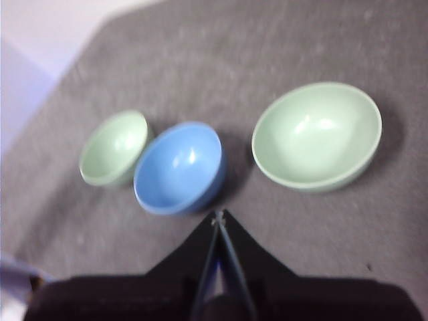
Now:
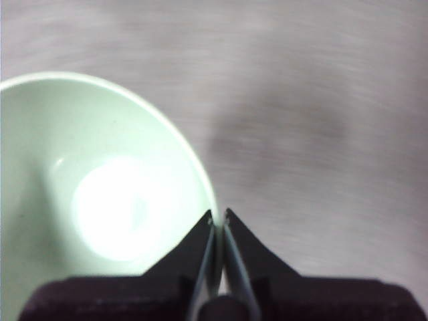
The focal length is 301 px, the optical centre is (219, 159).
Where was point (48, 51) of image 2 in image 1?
[163, 79]
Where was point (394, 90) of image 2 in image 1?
[403, 77]
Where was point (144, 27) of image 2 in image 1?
[231, 60]
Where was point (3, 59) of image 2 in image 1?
[131, 86]
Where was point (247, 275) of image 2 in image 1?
on the gripper
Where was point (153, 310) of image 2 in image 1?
on the gripper
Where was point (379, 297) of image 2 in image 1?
on the gripper
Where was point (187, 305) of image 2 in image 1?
on the gripper
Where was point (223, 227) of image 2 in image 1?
on the gripper
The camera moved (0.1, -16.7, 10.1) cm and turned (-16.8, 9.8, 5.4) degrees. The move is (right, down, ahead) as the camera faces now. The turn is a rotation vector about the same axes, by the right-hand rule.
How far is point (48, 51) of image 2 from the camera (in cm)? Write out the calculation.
Same point in image 1: (163, 79)
Lens distortion: small
Corrected for the turn = (163, 79) rotated by (16.8, -9.8, -5.4) degrees = (82, -25)
Shift in y = -25 - 51 = -76 px
Pixels from centre = -25 - 159 = -184 px
Depth = (focal length × move down - pixels from centre × move ahead) / shift = (301 × (-16.7) - (-184) × 10.1) / (-76) = (-5026.7 - (-1858.4)) / (-76) = -3168.3 / (-76) = 41.7 cm
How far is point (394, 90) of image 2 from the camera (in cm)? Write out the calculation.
Same point in image 1: (403, 77)
Lens distortion: small
Corrected for the turn = (403, 77) rotated by (16.8, -9.8, -5.4) degrees = (345, -33)
Shift in y = -33 - 90 = -123 px
Pixels from centre = -33 - 159 = -192 px
Depth = (focal length × move down - pixels from centre × move ahead) / shift = (301 × (-16.7) - (-192) × 10.1) / (-123) = (-5026.7 - (-1939.2)) / (-123) = -3087.5 / (-123) = 25.1 cm
